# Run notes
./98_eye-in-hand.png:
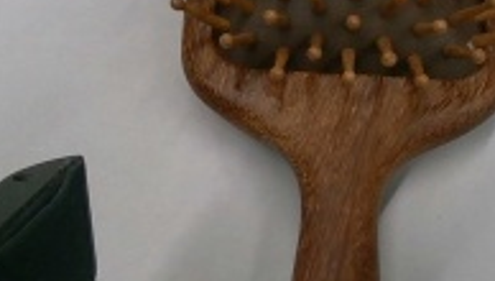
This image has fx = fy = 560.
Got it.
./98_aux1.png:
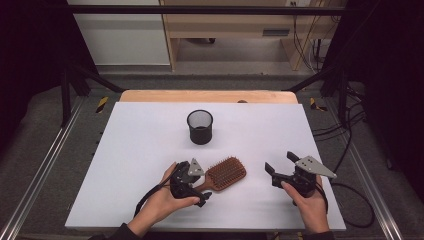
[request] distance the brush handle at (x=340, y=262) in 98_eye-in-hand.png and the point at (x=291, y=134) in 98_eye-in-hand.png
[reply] 0.031 m.
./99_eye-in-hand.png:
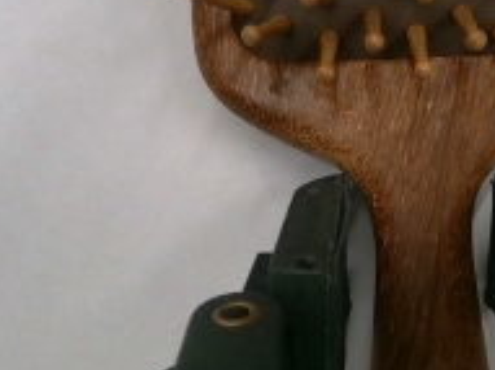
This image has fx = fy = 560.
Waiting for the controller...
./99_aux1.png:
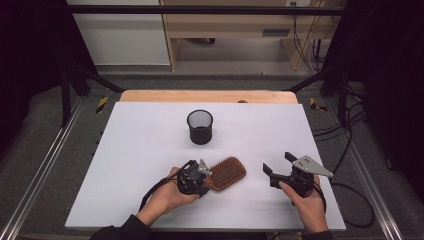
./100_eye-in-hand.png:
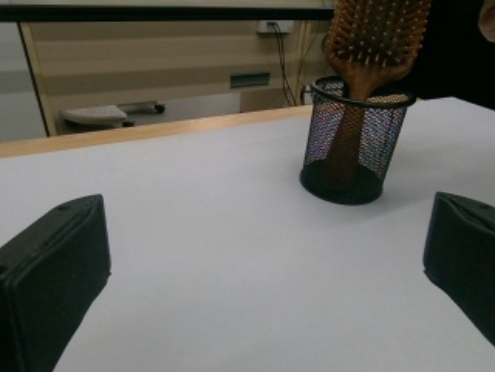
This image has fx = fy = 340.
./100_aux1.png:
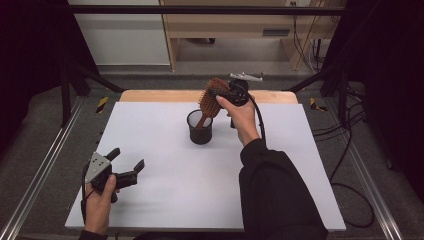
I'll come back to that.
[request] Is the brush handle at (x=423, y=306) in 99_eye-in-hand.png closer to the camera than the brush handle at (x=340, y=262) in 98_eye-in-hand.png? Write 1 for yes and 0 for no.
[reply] 1
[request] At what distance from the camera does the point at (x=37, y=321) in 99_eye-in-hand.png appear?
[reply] 0.118 m.
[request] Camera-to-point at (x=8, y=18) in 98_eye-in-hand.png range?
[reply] 0.161 m.
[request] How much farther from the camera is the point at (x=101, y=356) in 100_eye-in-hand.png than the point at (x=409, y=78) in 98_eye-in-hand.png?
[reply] 0.046 m.
